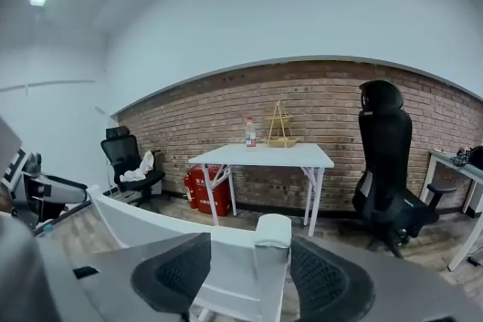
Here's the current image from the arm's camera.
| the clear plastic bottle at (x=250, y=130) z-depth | 85.1cm |
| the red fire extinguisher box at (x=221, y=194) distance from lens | 134.2cm |
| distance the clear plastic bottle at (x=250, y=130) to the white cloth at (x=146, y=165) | 159.4cm |
